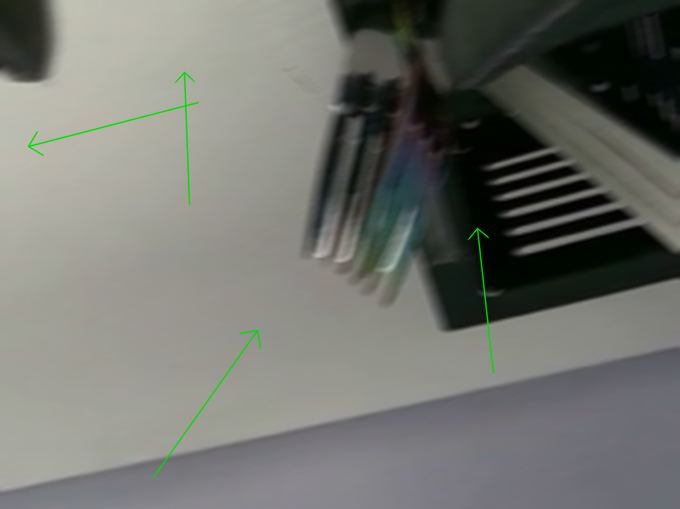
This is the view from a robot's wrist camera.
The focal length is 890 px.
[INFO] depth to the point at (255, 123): 16 in
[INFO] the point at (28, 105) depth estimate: 15 in
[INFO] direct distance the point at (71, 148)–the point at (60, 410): 6 in
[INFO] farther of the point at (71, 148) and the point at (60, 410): The point at (60, 410)
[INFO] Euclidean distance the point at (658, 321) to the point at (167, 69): 10 in
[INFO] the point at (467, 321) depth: 12 in
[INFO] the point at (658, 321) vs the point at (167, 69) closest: The point at (167, 69)
